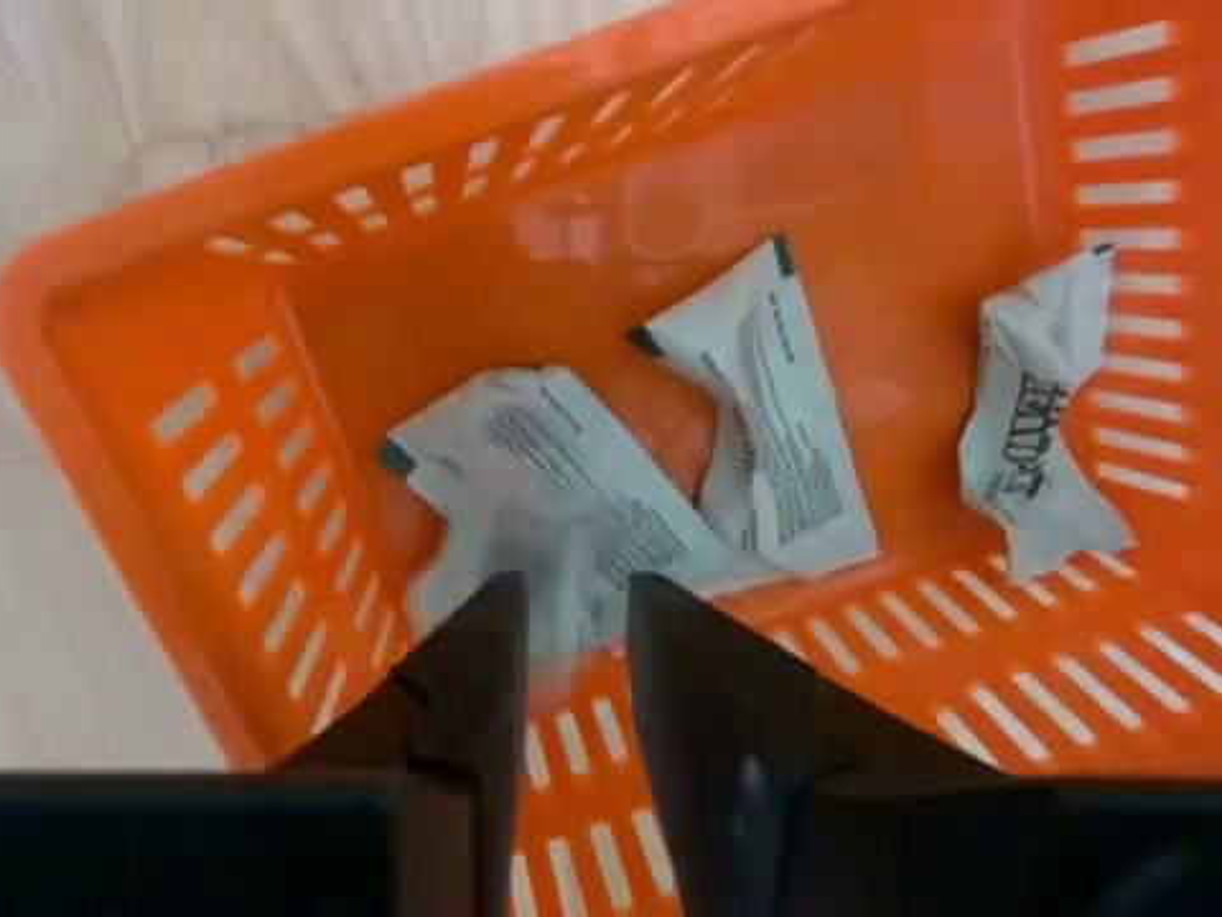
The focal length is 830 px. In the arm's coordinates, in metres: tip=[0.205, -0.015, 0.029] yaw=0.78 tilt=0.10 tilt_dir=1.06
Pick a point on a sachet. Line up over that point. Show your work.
Sachet: at (543, 490)
Spot straight below the gripper: (538, 511)
Error right in the picture ~ 0.001 m
Error up in the picture ~ 0.004 m
Picture right, in the arm's axes = (cos(yaw), sin(yaw)) = (cos(0.78), sin(0.78)) = (0.711, 0.703)
Picture up, in the arm's axes = (-sin(yaw), cos(yaw)) = (-0.703, 0.711)
Move = error right * picture right + error up * picture up = 0.001 * (0.711, 0.703) + 0.004 * (-0.703, 0.711) = (-0.002, 0.004) m
Goal = tip + move = (0.205, -0.015) + (-0.002, 0.004) = (0.203, -0.011) m
Length of the move = sqrt((-0.002)**2 + 0.004**2) = 0.004 m
Lined up already (within 0.02 m)? 0.004 < 0.02, so yes
